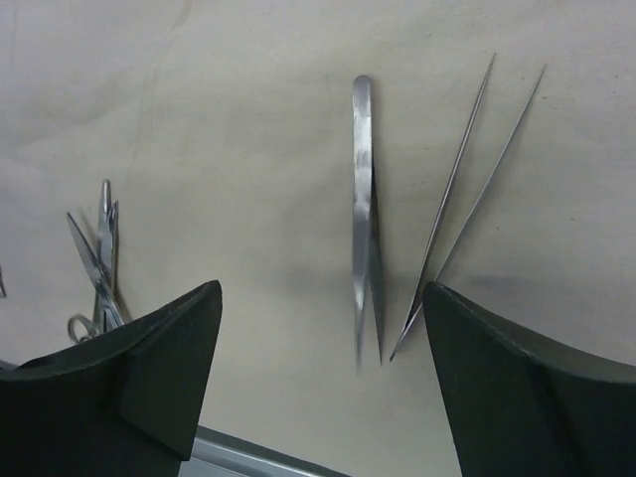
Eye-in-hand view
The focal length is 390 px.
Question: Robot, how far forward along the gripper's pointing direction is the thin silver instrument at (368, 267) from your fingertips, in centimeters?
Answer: 2.6 centimeters

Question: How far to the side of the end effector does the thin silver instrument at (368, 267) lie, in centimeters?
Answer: 2.1 centimeters right

